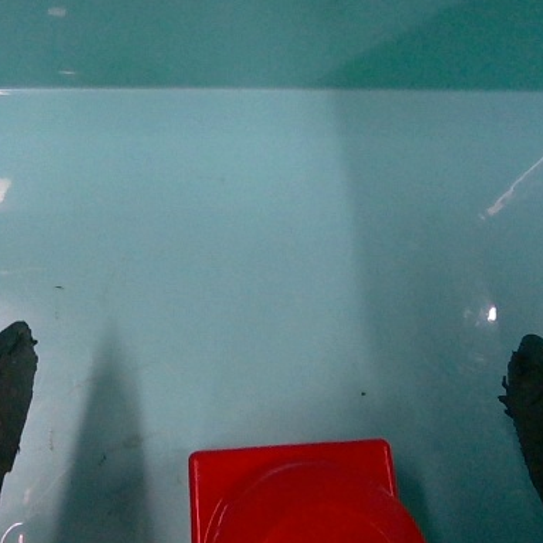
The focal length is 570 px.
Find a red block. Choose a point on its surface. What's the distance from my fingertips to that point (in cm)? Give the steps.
Where the fingertips would meet: pixel (270, 345), depth ≈ 10.1 cm
Red block: pixel (301, 498), depth ≈ 7.2 cm
Ahead = object depth − fingertip depth = 7.2 − 10.1 = -2.9 cm
Right of the fingertips ≈ 0.1 cm
Down from the fingertips ≈ 1.3 cm
Distance = √(ahead² + right² + down²) = √((-2.9)² + 0.1² + 1.3²) = 3.2 cm
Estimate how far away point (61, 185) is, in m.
0.142
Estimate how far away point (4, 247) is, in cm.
13.6
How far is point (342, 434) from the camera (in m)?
0.120
